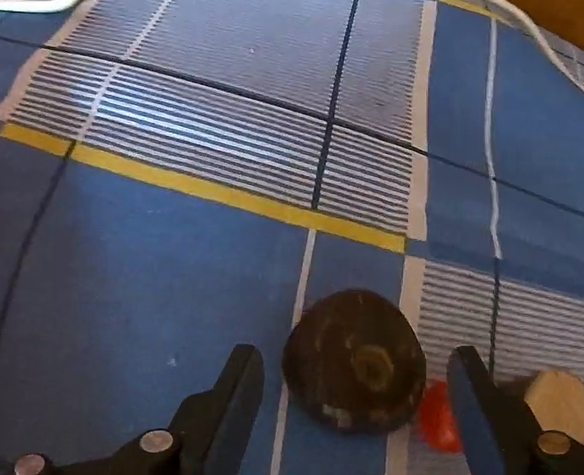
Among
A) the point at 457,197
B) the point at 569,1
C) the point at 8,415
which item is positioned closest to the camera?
the point at 8,415

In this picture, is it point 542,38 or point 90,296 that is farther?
point 542,38

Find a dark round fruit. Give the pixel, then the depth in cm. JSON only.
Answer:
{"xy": [355, 371], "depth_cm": 11.8}

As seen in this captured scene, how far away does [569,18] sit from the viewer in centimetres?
26.5

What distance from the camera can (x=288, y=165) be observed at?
0.537ft

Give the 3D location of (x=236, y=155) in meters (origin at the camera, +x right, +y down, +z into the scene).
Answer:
(-0.021, -0.030, 0.161)

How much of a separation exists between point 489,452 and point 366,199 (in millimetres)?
110

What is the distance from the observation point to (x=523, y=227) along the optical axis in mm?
177

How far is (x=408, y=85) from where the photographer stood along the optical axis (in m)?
0.196

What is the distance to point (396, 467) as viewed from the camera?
0.415ft

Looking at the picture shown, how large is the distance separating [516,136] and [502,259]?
0.232 feet

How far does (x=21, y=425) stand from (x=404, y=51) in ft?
0.732

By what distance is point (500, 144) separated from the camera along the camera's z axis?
0.194 meters

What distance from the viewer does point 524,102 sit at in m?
0.199

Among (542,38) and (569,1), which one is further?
(569,1)

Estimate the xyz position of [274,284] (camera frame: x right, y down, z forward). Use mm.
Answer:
(-6, 15, 144)

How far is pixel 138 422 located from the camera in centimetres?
11.7

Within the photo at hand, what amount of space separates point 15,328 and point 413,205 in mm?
149
